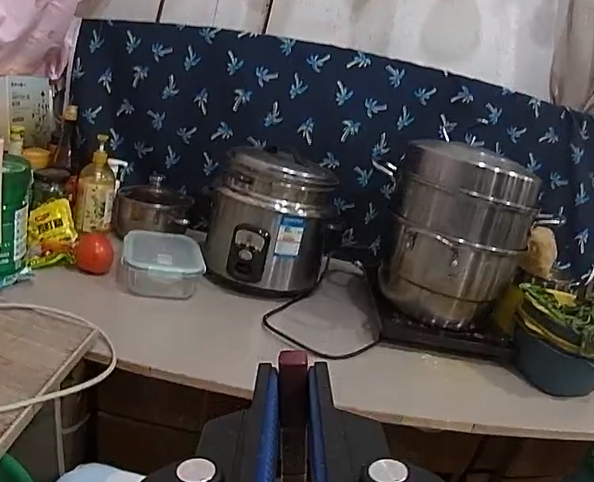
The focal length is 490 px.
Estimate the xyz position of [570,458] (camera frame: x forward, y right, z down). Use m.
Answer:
(0.828, 0.573, 0.451)

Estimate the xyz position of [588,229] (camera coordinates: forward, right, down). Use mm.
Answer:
(1081, 739, -33)

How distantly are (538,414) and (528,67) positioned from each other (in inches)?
37.60

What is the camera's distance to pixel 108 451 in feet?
2.704

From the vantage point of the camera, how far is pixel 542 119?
44.18 inches

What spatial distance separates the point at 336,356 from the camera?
0.778 m

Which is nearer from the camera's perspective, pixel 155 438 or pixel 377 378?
pixel 377 378

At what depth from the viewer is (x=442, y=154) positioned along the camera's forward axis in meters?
0.824

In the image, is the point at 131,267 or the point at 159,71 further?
the point at 159,71

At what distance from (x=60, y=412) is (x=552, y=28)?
4.958 feet

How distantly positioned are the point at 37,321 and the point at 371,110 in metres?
0.857

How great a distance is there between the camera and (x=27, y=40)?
896 mm

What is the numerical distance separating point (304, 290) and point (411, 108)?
0.507 meters

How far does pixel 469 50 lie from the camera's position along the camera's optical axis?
1194mm

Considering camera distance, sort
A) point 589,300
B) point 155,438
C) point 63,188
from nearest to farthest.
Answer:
point 589,300 → point 155,438 → point 63,188

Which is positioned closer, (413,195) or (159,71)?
(413,195)

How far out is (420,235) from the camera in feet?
2.784

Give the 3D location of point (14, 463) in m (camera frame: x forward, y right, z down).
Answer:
(0.601, -0.434, 0.341)

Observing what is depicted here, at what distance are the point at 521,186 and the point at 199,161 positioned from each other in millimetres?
757

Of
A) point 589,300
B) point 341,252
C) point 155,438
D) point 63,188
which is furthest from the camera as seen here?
point 341,252

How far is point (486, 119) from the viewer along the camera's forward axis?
44.24 inches

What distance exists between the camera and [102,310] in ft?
2.463

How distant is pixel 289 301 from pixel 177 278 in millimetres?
237
